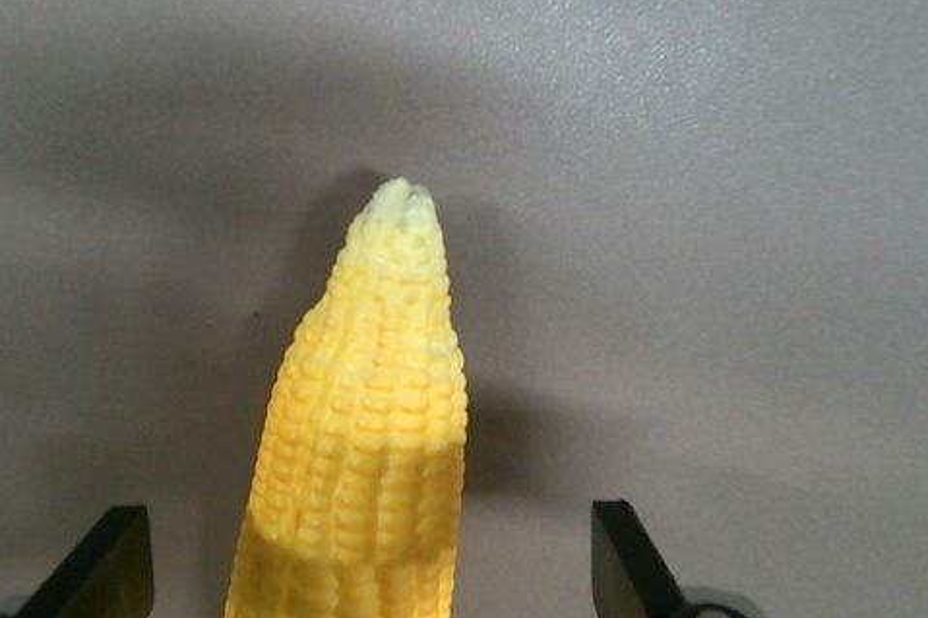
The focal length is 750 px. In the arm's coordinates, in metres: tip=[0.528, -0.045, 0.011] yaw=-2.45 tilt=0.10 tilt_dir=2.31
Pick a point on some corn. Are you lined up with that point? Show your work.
Corn: at (338, 605)
Going straight down, the gripper lands at: (373, 512)
Gap right in the image ≈ -0.006 m
Gap up in the image ≈ -0.001 m
Image right, in the arm's axes = (cos(yaw), sin(yaw)) = (cos(-2.45), sin(-2.45)) = (-0.770, -0.638)
Image up, in the arm's axes = (-sin(yaw), cos(yaw)) = (0.638, -0.770)
Move = gap right × image right + gap up × image up = -0.006 × (-0.770, -0.638) + (-0.001) × (0.638, -0.770) = (0.004, 0.005) m
Target = tip + move = (0.528, -0.045) + (0.004, 0.005) = (0.532, -0.040) m
Length of the move = √(0.004² + 0.005²) = 0.006 m
Lined up (within 0.02 m)? 0.006 < 0.02, so yes
